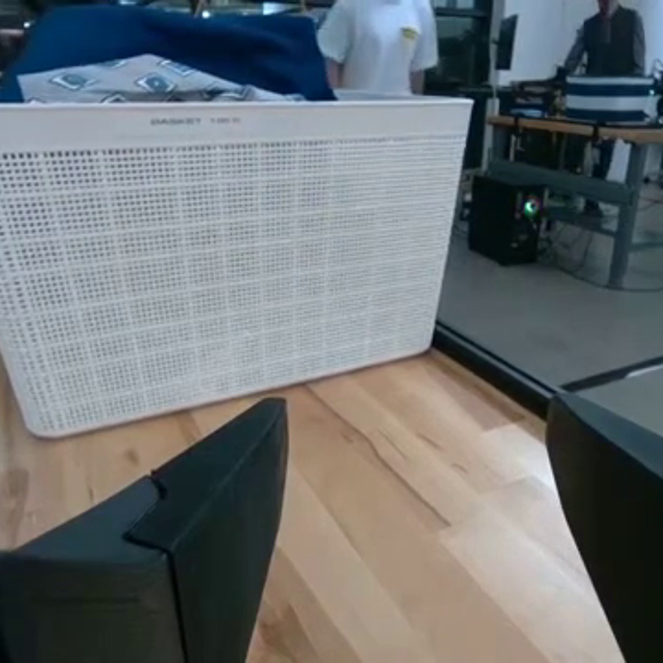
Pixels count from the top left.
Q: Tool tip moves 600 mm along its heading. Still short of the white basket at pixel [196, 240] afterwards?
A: Nope
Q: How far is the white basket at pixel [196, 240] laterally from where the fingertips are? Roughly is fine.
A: Left 128 mm
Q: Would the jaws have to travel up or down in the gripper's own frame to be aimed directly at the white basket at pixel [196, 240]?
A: Down
